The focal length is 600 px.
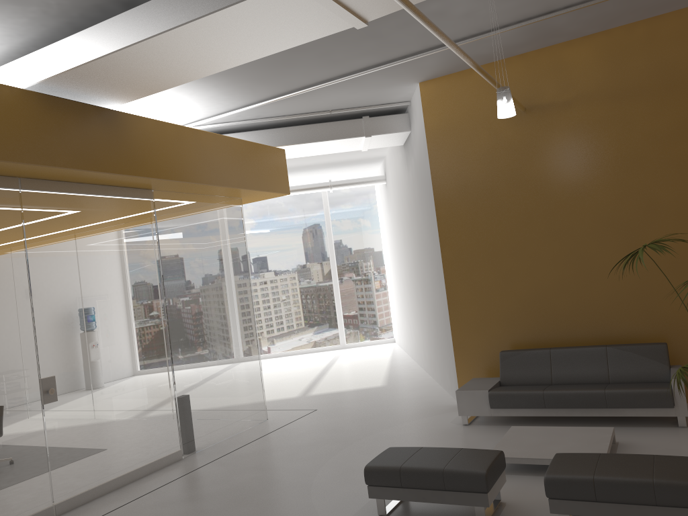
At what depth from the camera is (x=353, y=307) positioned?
53.3ft

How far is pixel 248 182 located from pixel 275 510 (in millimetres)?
4486

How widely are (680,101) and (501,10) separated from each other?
7.96 ft

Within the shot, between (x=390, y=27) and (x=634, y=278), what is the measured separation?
4.08 metres

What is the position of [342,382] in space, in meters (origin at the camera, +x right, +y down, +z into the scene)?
(-0.03, 2.31, 11.04)

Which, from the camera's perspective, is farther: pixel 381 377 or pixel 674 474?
pixel 381 377

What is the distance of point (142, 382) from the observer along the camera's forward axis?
6.81m

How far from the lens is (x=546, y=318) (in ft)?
25.0

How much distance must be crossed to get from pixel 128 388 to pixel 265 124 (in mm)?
4724

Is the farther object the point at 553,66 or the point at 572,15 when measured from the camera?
the point at 553,66

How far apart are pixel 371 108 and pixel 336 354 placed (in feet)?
25.4

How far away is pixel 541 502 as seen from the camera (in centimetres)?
465

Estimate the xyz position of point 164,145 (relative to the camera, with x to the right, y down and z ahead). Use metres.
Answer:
(-2.07, -1.30, 6.88)

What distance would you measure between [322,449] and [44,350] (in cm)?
314

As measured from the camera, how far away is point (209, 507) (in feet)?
17.8

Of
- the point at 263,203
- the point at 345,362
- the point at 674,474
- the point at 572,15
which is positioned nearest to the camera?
the point at 674,474

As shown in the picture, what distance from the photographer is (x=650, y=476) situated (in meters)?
3.84

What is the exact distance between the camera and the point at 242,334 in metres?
8.46

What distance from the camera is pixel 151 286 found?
710 cm

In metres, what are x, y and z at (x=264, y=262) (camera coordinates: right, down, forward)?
(-2.17, 0.12, 16.25)

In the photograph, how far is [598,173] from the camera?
7.26 metres

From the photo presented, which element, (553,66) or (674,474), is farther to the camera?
(553,66)

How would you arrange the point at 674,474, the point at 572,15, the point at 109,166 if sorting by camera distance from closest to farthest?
the point at 674,474 → the point at 109,166 → the point at 572,15
